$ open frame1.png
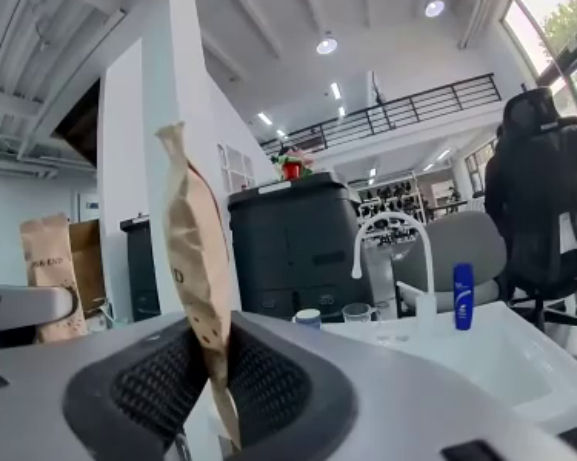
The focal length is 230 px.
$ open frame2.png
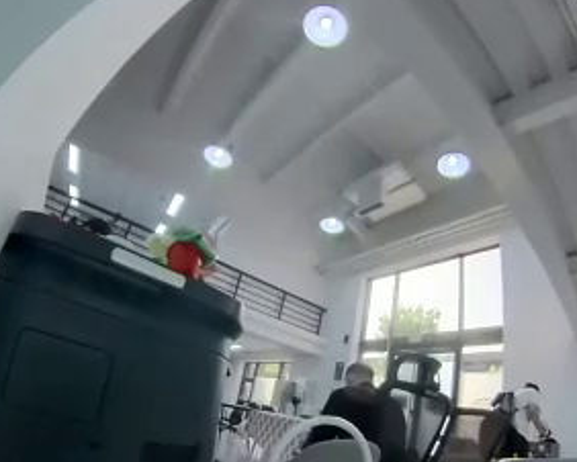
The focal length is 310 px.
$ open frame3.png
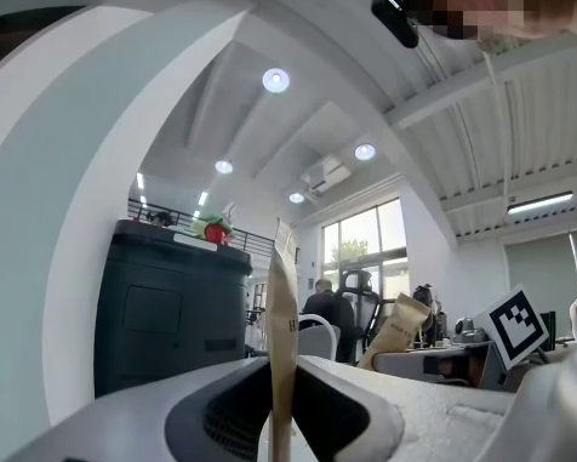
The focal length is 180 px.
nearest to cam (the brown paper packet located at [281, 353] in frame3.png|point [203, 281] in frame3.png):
the brown paper packet located at [281, 353] in frame3.png
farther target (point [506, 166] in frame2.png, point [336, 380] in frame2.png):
point [336, 380] in frame2.png
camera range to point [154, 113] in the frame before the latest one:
5.9 m
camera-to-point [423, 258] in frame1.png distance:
0.9 m
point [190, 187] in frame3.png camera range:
5.6 m
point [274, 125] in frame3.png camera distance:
5.0 m
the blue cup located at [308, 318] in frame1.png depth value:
0.7 m
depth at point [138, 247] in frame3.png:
0.4 m
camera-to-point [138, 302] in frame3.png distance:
0.4 m
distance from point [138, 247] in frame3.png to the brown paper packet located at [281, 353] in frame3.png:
0.5 m
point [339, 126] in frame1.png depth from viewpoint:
6.1 m
